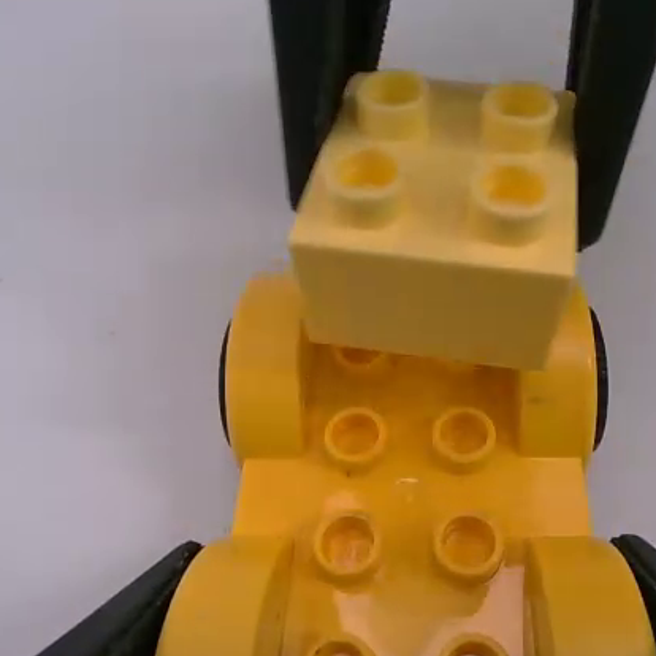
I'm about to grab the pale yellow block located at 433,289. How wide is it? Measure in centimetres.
3.2
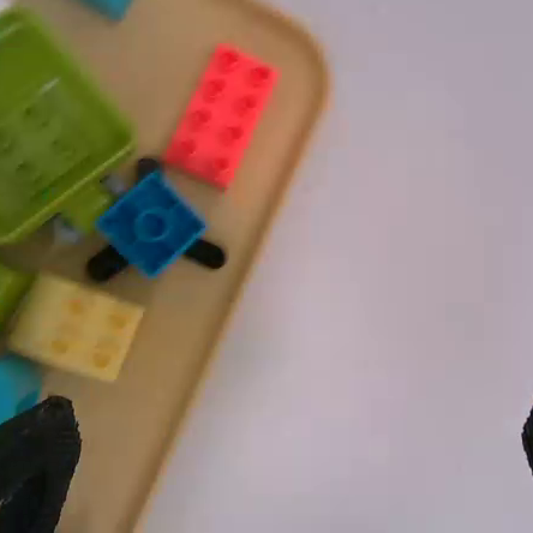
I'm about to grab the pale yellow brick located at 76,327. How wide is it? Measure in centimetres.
4.5
